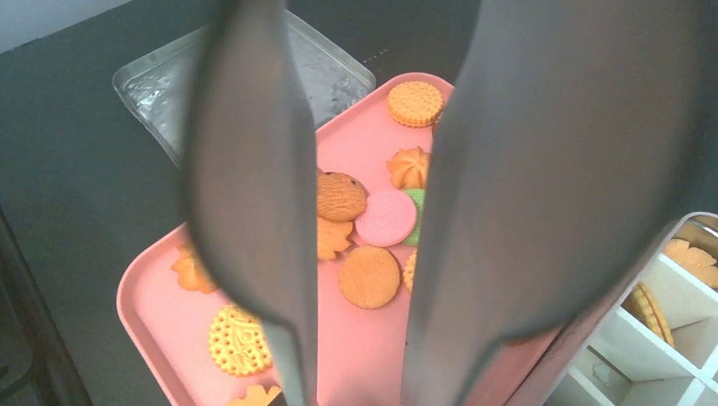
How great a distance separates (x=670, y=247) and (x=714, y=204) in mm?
93

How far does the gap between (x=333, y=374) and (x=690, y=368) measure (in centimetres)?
17.9

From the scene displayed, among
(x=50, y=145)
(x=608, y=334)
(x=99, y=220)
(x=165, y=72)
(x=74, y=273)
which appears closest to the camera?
(x=608, y=334)

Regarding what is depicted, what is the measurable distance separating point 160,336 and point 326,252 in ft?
0.379

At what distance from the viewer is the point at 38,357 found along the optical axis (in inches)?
8.70

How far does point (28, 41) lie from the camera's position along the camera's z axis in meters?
0.417

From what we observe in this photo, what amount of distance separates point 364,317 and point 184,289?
0.119 meters

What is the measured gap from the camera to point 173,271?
0.247 meters

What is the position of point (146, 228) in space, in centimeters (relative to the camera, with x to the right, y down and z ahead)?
(-15.6, 1.9, 26.7)

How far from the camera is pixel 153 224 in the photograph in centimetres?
26.9

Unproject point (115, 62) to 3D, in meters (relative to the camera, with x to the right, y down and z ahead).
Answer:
(-0.244, -0.141, 0.363)

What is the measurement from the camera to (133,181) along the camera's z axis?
0.288 meters

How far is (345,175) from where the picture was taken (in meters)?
0.269

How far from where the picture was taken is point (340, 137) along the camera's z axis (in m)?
0.308

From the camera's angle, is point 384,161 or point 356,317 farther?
point 384,161

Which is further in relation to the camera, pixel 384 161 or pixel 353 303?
pixel 384 161

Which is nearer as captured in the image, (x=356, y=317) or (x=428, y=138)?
(x=356, y=317)

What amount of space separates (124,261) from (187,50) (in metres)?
0.225

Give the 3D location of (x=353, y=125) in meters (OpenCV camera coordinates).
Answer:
(-0.004, -0.066, 0.315)

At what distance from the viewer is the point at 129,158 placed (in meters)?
0.300

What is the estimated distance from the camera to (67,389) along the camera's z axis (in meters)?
0.214

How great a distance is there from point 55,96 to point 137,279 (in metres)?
0.225

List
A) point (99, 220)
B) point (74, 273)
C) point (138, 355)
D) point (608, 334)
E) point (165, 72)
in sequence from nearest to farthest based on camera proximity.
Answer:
point (608, 334) < point (138, 355) < point (74, 273) < point (99, 220) < point (165, 72)
